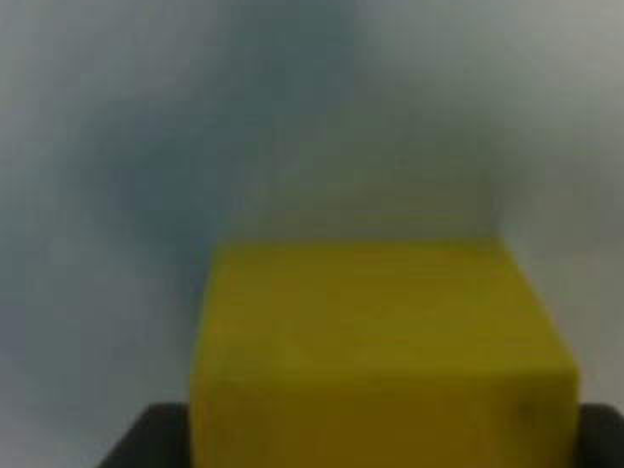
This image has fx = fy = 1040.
Where in the image do you see a yellow block, and how far from the camera (in cm)? Answer: 380,405, 11 cm
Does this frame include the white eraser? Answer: no
Estimate depth: the point at 411,298. Roughly is fine. Answer: 13 cm
